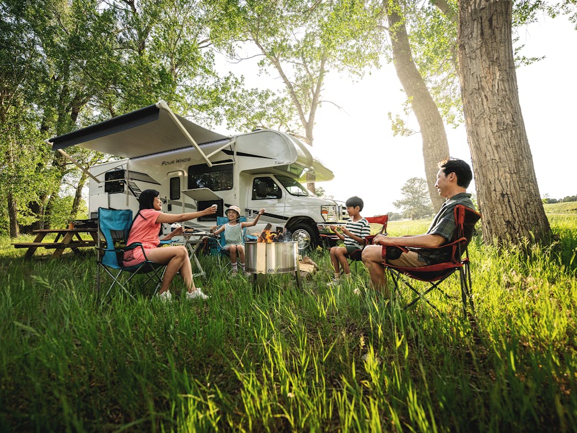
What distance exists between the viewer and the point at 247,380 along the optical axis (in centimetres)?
146

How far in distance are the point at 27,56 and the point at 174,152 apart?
9.24 m

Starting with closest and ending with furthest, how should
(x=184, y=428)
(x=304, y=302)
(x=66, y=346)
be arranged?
(x=184, y=428), (x=66, y=346), (x=304, y=302)

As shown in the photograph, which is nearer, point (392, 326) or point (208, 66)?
point (392, 326)

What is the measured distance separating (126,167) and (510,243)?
29.8ft

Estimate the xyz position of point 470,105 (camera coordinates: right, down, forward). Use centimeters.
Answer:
(270, -165, 392)

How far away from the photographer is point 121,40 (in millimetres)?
11375

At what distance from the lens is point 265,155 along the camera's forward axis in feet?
21.5

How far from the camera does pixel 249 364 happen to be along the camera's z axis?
1.61 metres

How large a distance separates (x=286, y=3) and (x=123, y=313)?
1405 centimetres

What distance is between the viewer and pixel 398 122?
10000mm

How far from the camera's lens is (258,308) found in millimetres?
2311

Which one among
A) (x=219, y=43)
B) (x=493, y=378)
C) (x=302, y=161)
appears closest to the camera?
(x=493, y=378)

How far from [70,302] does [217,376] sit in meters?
1.86

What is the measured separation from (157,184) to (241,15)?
9.10m

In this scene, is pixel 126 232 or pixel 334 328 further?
pixel 126 232

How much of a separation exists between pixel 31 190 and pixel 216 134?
9.67 meters

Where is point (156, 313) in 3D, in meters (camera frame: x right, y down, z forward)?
(-1.24, 0.91, 2.47)

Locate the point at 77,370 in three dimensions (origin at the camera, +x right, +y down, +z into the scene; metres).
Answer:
(-1.25, 0.91, 1.57)

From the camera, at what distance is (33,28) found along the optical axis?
10406 mm

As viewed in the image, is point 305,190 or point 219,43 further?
point 219,43

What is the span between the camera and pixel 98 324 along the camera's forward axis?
2129 mm

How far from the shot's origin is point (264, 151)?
657 cm
